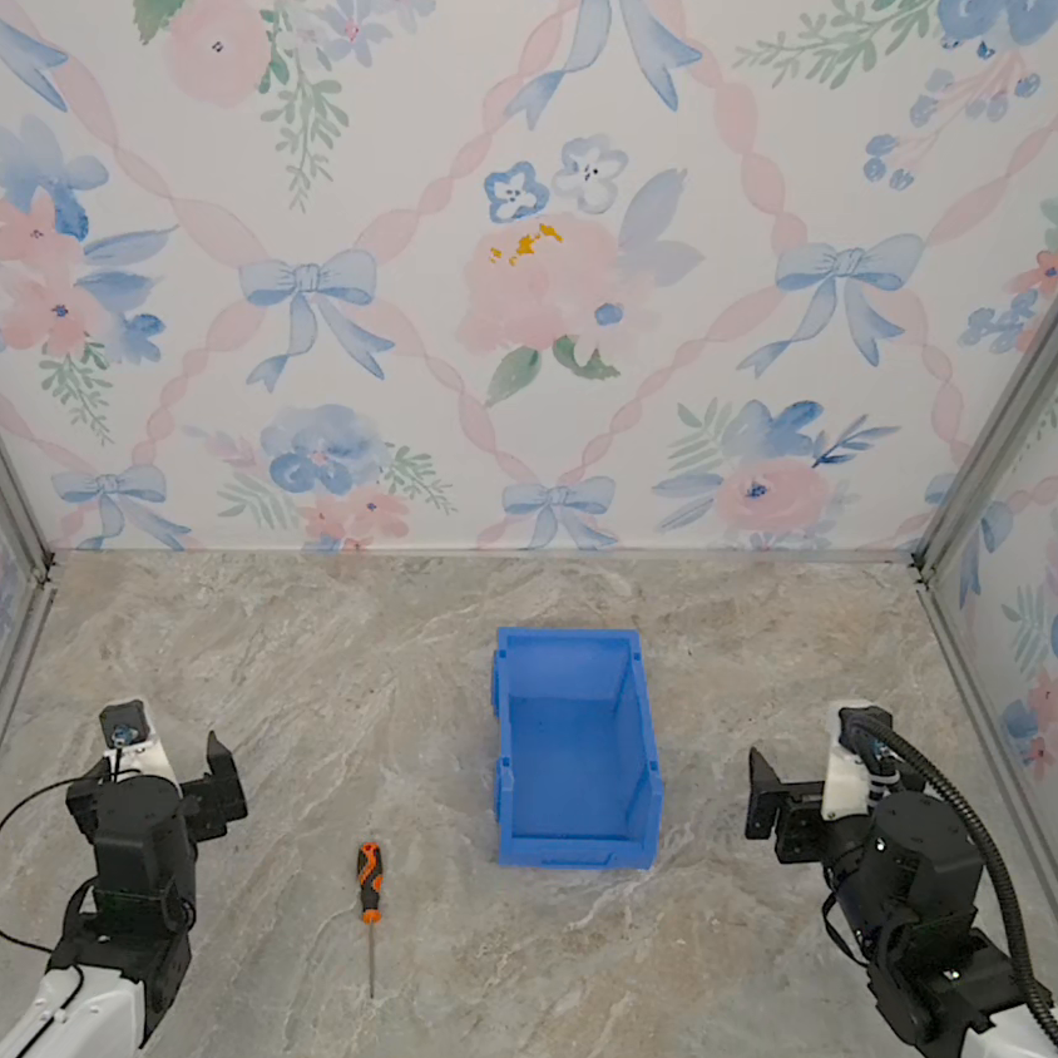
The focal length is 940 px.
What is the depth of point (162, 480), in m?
1.171
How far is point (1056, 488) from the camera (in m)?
1.029
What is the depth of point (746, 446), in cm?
113.2
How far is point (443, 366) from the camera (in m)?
1.054
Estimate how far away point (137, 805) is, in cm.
65.8
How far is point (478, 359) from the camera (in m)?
1.042
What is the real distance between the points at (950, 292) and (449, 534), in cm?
62.1
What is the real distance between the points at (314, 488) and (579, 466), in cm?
33.3
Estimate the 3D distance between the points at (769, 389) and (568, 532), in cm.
30.3
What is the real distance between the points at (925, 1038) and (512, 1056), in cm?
36.0
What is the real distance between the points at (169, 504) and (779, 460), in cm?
76.5
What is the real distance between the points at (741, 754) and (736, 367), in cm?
43.3
